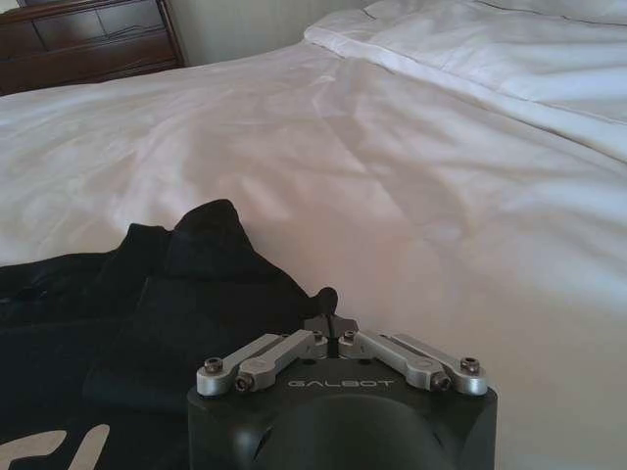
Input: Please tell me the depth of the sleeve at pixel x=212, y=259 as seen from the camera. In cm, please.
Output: 27.2 cm
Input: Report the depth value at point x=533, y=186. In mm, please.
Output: 302 mm
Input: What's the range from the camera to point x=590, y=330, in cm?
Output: 19.9 cm
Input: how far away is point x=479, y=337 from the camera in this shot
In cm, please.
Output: 20.8 cm
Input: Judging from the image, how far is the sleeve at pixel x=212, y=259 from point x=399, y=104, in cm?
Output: 36.9 cm
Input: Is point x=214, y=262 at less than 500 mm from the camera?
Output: yes
